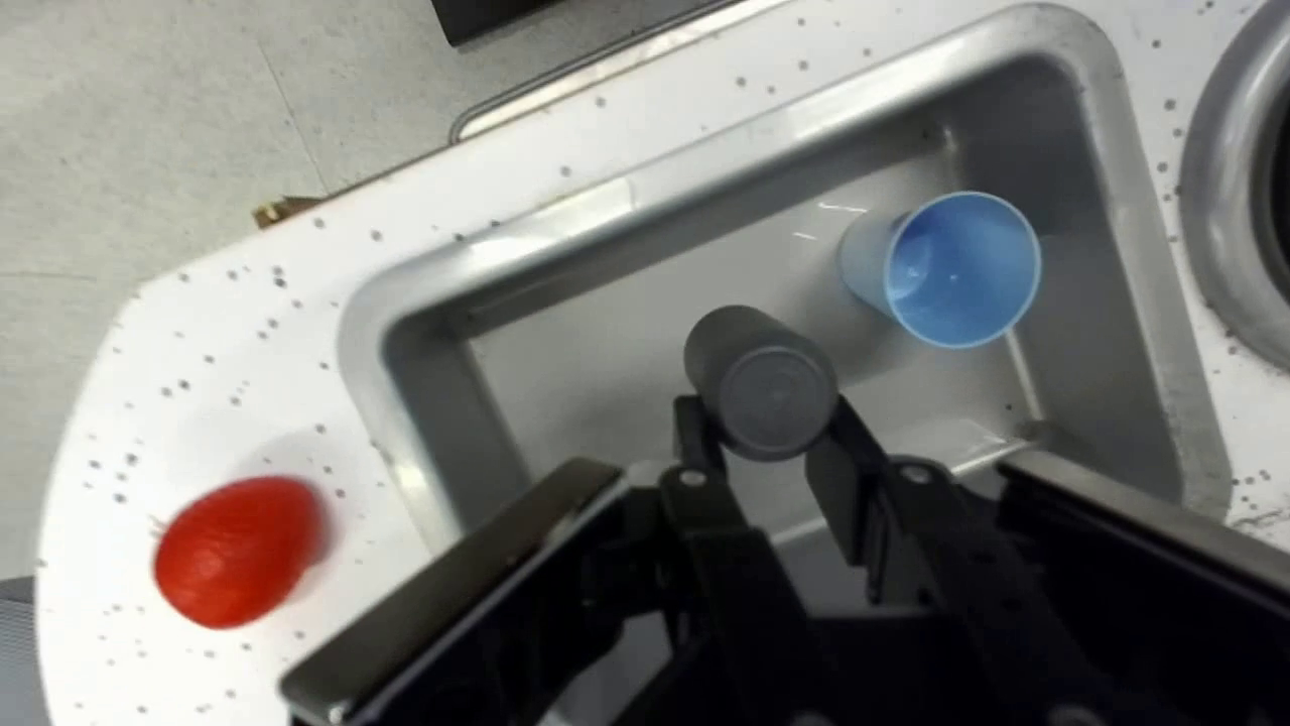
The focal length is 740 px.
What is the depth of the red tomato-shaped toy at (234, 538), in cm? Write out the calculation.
Real size ≈ 4.1 cm
Opposite edges: (206, 495), (279, 604)
Apparent size = √((279 − 206)² + (604 − 495)²) = 131 px
Depth = focal length × real size ÷ apparent size = 740 × 4.1 ÷ 131 = 23.2 cm
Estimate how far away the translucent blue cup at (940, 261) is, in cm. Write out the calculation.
Real size ≈ 4.8 cm
Opposite edges: (927, 203), (960, 347)
Apparent size = √((960 − 927)² + (347 − 203)²) = 148 px
Depth = focal length × real size ÷ apparent size = 740 × 4.8 ÷ 148 = 24.0 cm
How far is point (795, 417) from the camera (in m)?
0.149
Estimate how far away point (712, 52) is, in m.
0.213
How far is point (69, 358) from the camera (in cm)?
79.3
